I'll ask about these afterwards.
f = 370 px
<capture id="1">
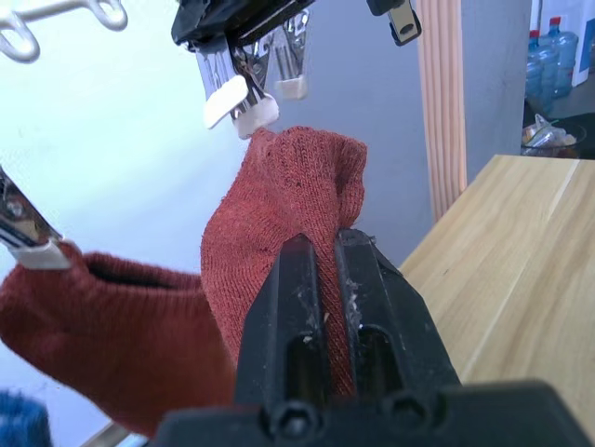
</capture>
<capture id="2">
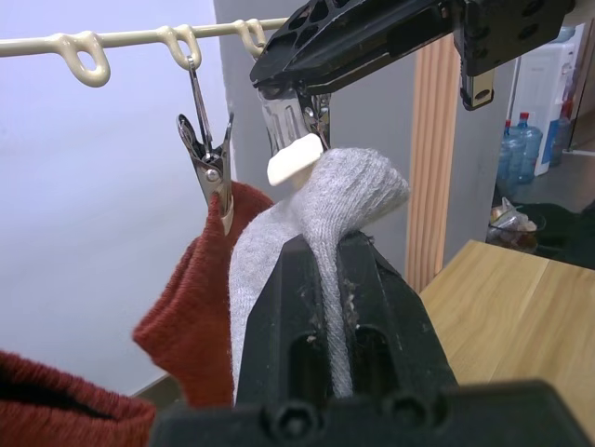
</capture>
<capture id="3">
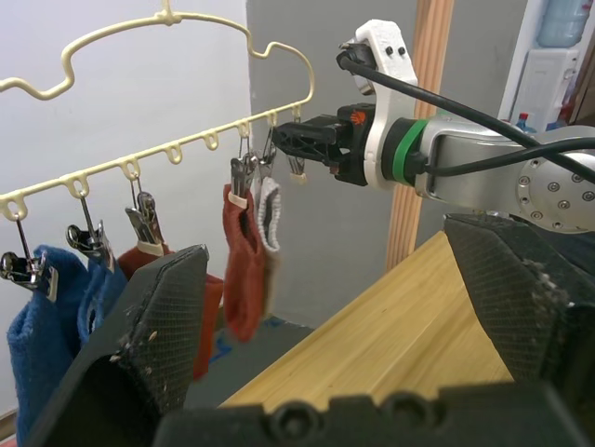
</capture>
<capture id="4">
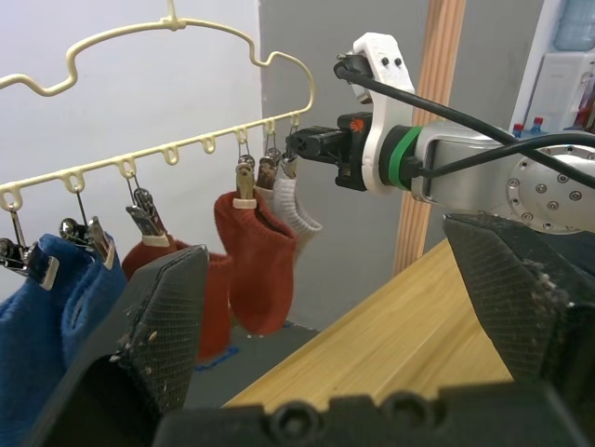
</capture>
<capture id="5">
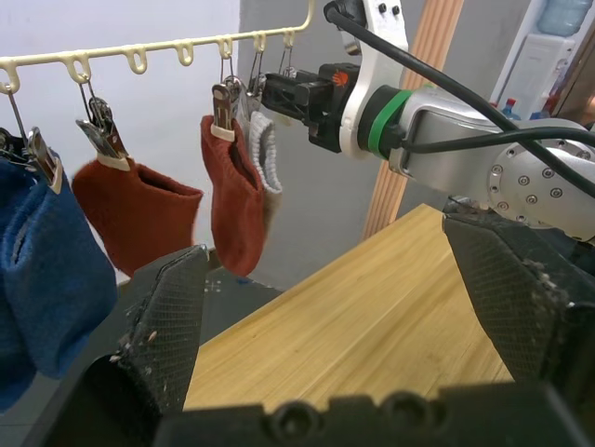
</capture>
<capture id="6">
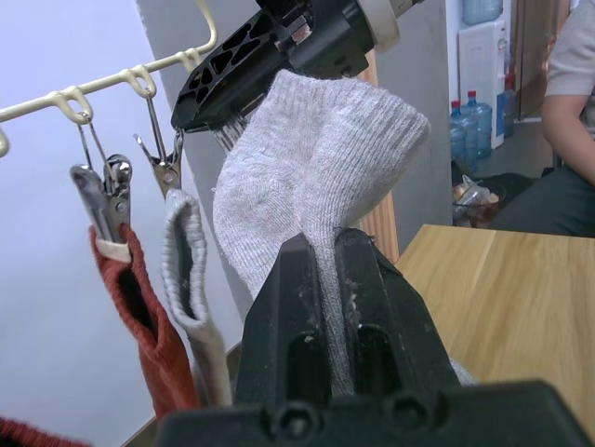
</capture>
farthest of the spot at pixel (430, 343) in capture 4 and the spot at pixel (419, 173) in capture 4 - The spot at pixel (430, 343) in capture 4
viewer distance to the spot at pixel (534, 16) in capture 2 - 12 cm
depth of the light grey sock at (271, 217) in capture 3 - 38 cm
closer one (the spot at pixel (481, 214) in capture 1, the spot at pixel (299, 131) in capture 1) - The spot at pixel (299, 131) in capture 1
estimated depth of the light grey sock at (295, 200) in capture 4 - 37 cm
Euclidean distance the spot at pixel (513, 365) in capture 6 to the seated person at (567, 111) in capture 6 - 78 cm
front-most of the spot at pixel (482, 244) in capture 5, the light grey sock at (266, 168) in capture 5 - The spot at pixel (482, 244) in capture 5
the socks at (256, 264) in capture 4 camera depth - 39 cm
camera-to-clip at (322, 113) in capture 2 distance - 14 cm
